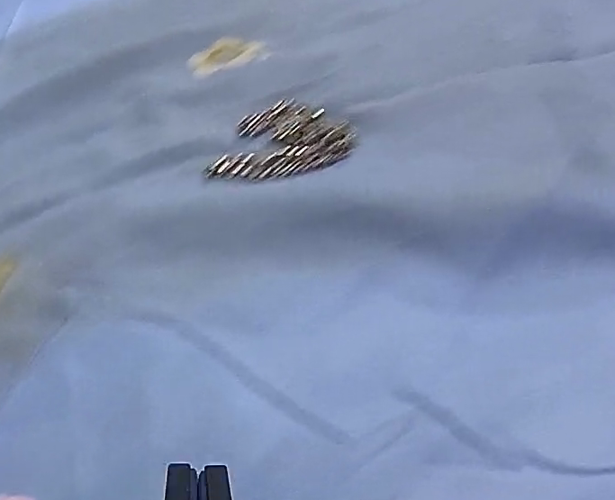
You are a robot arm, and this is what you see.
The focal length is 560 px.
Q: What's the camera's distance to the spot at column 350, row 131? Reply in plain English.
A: The distance from the camera to the spot at column 350, row 131 is 250 mm.
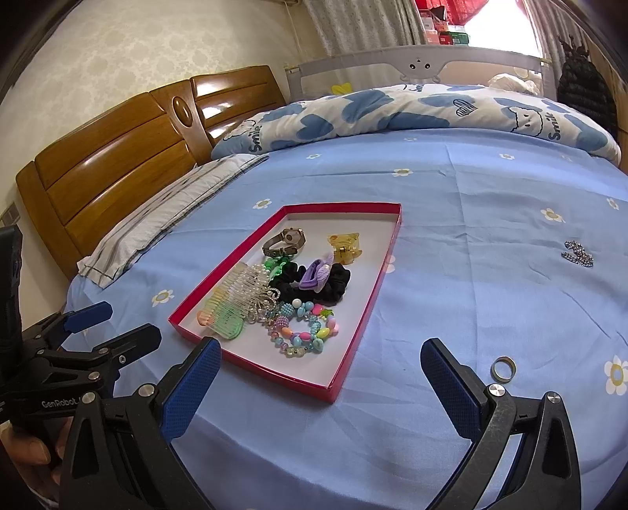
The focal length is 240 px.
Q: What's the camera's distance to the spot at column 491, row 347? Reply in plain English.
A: The distance from the camera to the spot at column 491, row 347 is 161 mm.
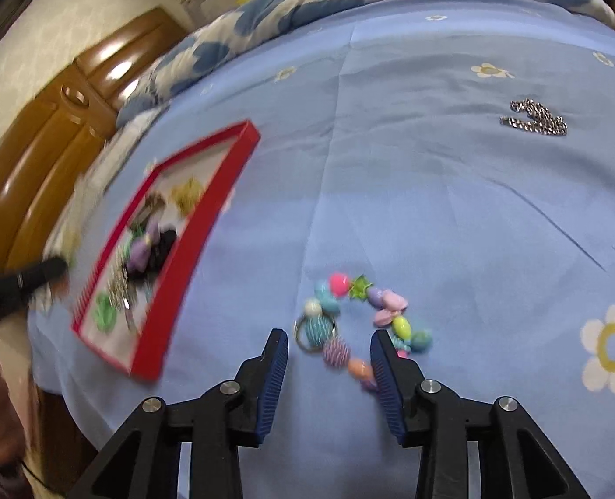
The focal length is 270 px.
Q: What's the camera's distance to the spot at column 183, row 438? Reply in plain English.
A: The distance from the camera to the spot at column 183, row 438 is 62 mm.
